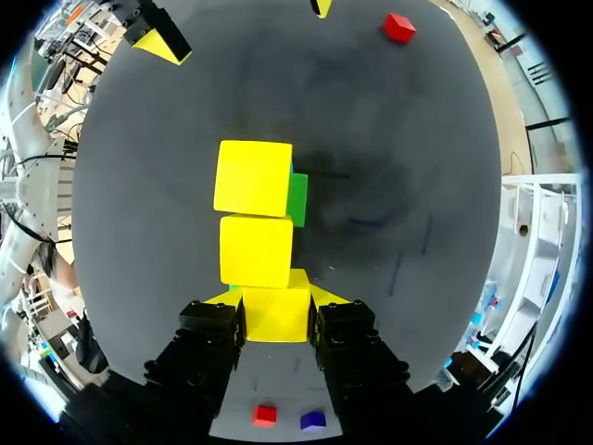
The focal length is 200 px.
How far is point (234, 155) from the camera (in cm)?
7.7
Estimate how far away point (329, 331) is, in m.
0.062
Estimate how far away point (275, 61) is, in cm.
15.4
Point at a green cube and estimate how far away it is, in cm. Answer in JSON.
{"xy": [297, 185], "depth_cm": 10.5}
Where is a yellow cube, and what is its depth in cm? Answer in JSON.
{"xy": [254, 169], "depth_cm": 7.8}
